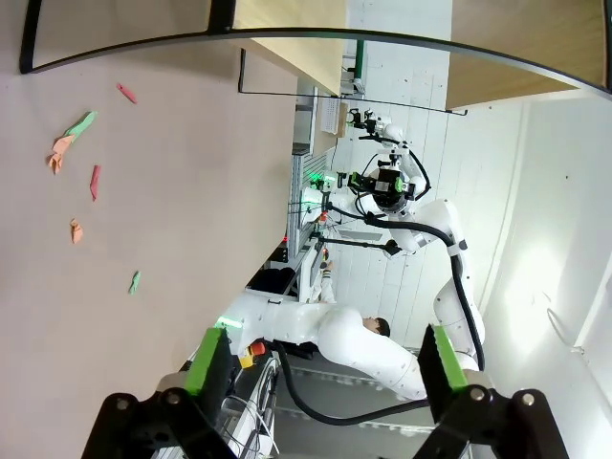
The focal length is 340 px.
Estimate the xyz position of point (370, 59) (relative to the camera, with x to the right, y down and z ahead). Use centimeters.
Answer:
(44.4, -144.6, 236.8)

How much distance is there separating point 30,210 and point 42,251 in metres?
0.04

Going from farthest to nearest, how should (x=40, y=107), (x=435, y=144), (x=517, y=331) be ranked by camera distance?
(x=435, y=144), (x=517, y=331), (x=40, y=107)

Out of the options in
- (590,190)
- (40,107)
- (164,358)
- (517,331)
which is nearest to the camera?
(40,107)

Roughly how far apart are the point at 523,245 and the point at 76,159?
248.1cm

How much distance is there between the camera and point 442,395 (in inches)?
4.09

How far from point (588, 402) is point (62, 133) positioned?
2.04 meters

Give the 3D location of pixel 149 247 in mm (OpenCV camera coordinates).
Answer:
(-190, 0, 372)

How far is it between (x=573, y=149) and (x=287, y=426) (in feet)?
8.82

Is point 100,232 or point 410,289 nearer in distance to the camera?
point 100,232

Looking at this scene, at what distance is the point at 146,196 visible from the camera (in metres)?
0.36

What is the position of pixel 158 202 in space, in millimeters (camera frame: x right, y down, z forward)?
(-185, -54, 382)

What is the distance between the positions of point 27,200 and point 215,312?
1.490 feet

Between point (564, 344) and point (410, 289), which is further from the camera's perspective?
point (410, 289)

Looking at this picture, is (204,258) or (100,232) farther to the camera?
(204,258)

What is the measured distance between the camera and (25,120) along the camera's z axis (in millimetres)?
170

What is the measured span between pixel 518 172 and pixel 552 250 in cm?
75.2

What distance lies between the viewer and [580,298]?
1416 millimetres

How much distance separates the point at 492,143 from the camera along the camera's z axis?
7.399 feet

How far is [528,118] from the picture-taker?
208.0 centimetres

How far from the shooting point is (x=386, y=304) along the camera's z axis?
2850 mm

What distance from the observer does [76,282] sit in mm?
250

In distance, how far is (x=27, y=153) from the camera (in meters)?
0.18
